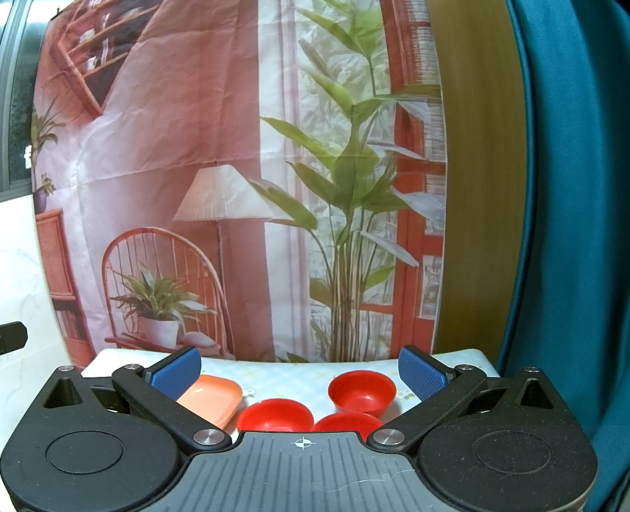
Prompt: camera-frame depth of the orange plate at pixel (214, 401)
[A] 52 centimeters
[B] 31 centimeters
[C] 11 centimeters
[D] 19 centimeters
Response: [A]

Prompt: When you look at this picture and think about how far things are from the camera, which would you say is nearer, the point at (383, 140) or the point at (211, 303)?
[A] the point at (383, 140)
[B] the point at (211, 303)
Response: [A]

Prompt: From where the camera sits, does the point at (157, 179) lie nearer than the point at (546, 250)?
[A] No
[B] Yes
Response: [A]

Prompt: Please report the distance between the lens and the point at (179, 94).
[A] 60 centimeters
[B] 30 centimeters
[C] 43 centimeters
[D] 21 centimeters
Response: [A]

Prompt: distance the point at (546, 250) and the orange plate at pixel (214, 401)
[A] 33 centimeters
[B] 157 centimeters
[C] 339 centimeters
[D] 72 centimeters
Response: [D]

